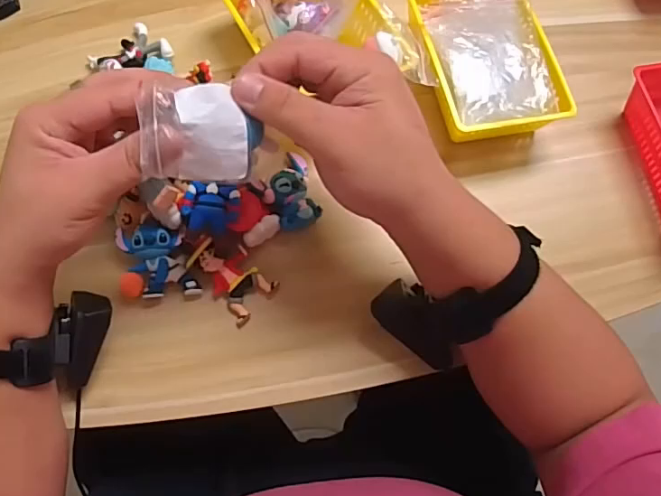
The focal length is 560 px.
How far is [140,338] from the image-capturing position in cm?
40.7

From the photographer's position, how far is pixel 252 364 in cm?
41.2

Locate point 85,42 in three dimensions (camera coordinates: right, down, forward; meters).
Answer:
(-0.228, -0.197, 0.466)

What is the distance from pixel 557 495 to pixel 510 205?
0.796ft

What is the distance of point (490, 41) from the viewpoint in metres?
0.428

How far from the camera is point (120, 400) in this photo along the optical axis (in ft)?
1.291

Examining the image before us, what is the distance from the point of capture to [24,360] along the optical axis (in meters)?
0.309

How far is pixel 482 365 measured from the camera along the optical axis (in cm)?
37.3

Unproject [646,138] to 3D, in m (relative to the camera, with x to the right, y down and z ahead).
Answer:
(0.305, -0.094, 0.457)

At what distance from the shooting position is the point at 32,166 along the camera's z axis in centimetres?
27.4

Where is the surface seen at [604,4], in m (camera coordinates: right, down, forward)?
(0.324, -0.260, 0.530)

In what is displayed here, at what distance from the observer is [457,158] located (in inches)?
18.57

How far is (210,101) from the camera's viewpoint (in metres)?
0.290
